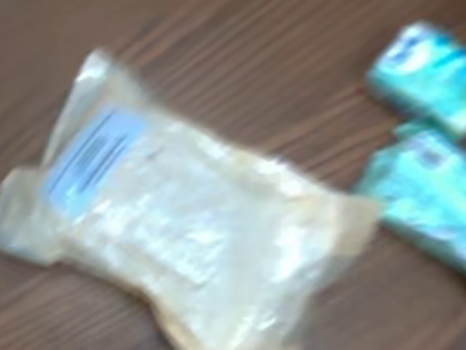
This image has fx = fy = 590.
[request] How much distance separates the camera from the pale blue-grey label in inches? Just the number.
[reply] 14.2
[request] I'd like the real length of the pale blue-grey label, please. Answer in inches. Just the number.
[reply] 3.1
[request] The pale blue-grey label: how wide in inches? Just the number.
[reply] 1.2
